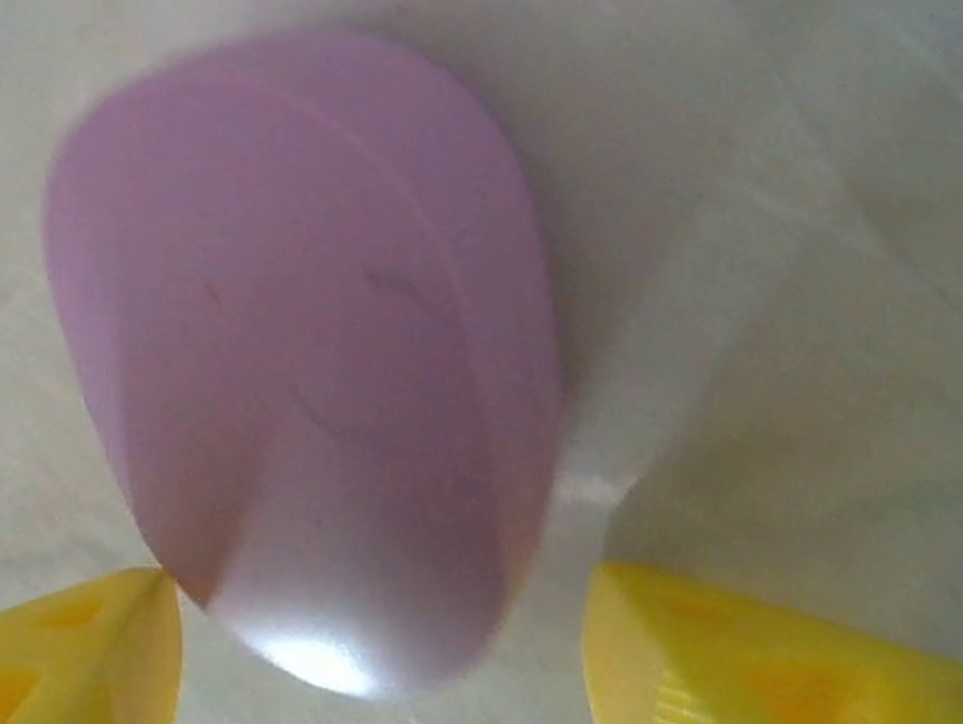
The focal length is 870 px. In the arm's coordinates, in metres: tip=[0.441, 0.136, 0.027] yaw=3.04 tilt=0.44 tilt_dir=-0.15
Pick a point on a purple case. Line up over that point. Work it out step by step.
Purple case: pixel (309, 391)
Where the gripper would land: (378, 611)
Gap right in the image ≈ 0.002 m
Gap up in the image ≈ 0.037 m
Image right, in the arm's axes = (cos(yaw), sin(yaw)) = (cos(3.04), sin(3.04)) = (-0.995, 0.101)
Image up, in the arm's axes = (-sin(yaw), cos(yaw)) = (-0.101, -0.995)
Move = gap right × image right + gap up × image up = 0.002 × (-0.995, 0.101) + 0.037 × (-0.101, -0.995) = (-0.006, -0.037) m
New position = tip + move = (0.441, 0.136) + (-0.006, -0.037) = (0.435, 0.099) m
Length of the move = √((-0.006)² + (-0.037)²) = 0.037 m
Lined up before the move (within 0.02 m)? 0.037 ≥ 0.02, so no
